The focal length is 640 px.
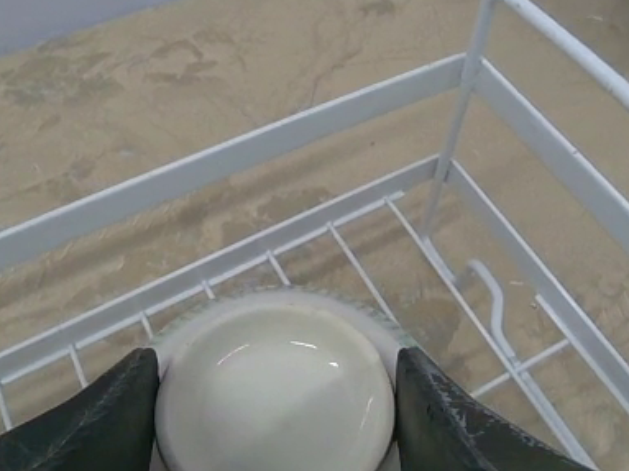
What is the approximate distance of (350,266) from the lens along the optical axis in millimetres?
295

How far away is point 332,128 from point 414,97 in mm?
31

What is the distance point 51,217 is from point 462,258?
0.187m

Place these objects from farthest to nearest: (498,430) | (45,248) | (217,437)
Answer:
(45,248) → (217,437) → (498,430)

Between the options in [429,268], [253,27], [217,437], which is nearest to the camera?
[217,437]

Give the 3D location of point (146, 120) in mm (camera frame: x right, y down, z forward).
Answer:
(-90, -62, 346)

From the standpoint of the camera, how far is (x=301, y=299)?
0.155 metres

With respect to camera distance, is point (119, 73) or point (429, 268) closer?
point (429, 268)

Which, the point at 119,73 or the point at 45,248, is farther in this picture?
the point at 119,73

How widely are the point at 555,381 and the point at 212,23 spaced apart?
28.2 cm

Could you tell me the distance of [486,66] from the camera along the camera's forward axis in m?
0.209

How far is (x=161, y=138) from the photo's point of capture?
1.113 feet

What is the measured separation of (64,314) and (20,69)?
0.169 metres

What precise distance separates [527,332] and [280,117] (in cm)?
17.0

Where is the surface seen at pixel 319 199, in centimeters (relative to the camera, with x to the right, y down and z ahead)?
(0.2, -1.8, 31.6)

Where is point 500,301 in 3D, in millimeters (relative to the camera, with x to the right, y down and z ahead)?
(72, 26, 248)

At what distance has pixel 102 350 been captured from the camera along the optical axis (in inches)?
10.64

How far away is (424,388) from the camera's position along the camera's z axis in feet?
0.377

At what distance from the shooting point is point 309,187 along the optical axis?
1.052ft

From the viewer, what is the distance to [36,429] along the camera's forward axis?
0.095 m

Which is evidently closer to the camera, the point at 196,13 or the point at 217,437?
the point at 217,437

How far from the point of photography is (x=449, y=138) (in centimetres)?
24.3

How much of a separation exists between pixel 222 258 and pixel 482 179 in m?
0.155
